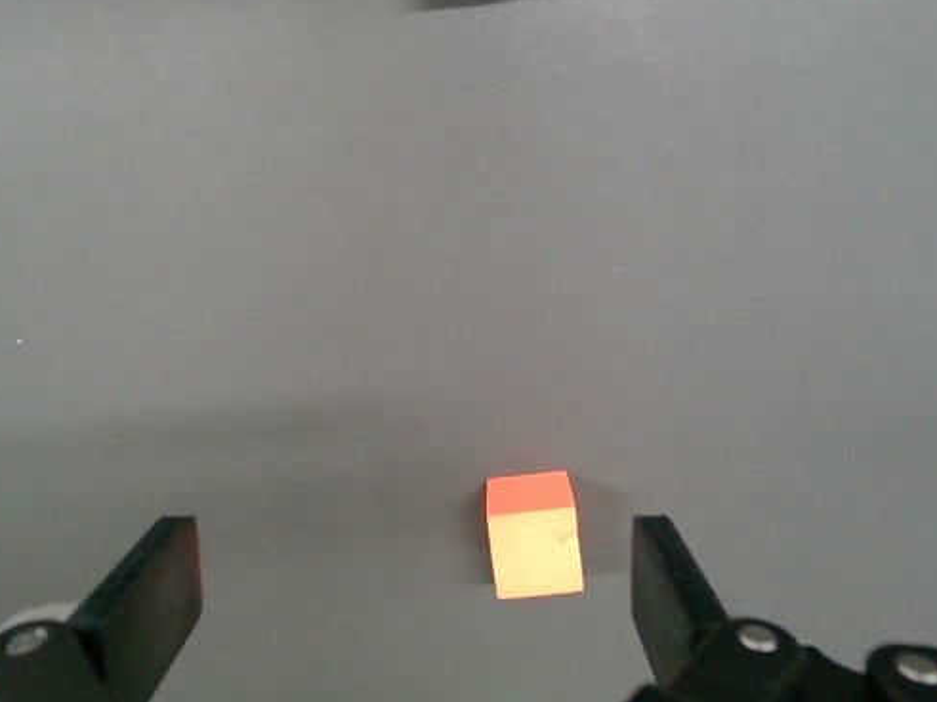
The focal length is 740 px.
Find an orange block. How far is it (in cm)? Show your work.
Pixel: (531, 508)
Endpoints: (527, 476), (539, 593)
Span in pixels = √((539 − 527)² + (593 − 476)²) = 118 px
Real span ≈ 8.0 cm
Depth = focal length × real span / span in pixels = 740 × 8.0 / 118 = 50.2 cm
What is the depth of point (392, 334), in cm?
54.3
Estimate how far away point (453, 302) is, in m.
0.537
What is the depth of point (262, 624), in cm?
58.5
